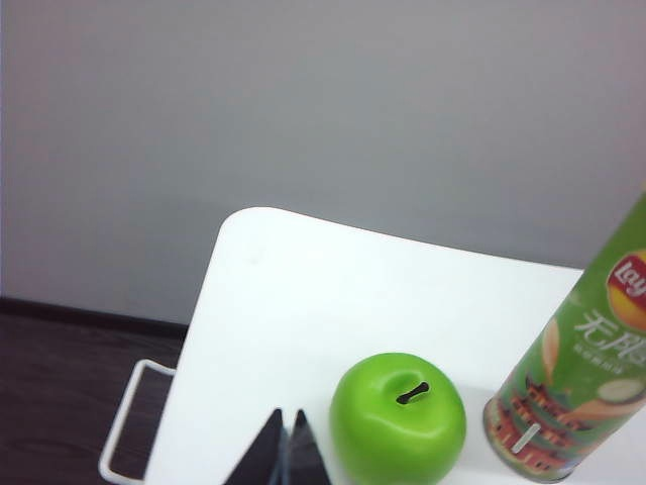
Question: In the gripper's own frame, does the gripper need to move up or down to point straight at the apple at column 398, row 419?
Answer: Down

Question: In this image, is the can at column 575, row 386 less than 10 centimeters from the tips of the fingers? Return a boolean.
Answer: False

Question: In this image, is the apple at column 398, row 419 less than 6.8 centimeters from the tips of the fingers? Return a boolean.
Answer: False

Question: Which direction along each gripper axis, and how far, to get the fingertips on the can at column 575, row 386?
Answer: Right: 14.2 centimeters; down: 11.1 centimeters; forward: 11.9 centimeters

